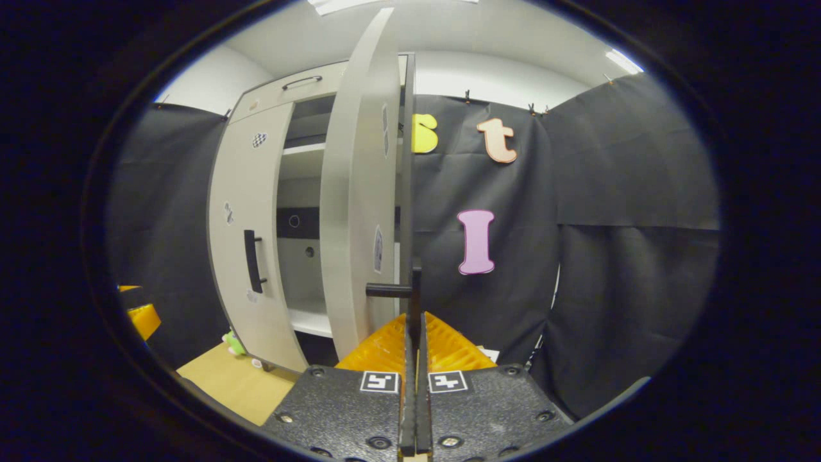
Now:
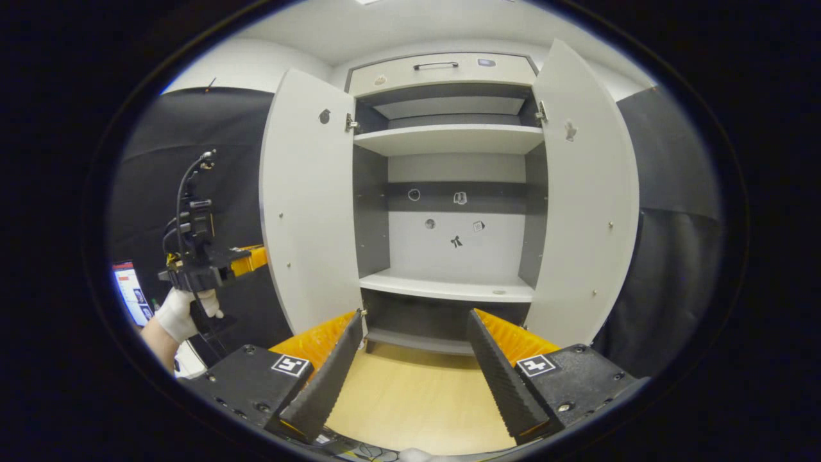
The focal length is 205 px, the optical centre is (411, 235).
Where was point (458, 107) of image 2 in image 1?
hidden
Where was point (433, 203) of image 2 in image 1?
[311, 230]
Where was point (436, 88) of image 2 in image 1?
[299, 108]
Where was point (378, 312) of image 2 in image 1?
hidden
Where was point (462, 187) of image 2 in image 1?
hidden
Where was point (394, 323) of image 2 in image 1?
hidden
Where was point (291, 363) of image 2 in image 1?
on the gripper
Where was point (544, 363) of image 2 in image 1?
on the gripper
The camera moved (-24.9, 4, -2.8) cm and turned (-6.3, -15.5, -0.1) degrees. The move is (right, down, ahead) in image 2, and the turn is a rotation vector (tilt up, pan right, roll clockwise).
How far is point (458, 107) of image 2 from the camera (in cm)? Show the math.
Match in image 1: hidden, so can't triangulate
Depth by eye: about 55.5 cm
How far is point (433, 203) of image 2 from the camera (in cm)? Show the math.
Match in image 1: (311, 230)
Lens distortion: too large to triangulate
Depth by eye: about 77.4 cm
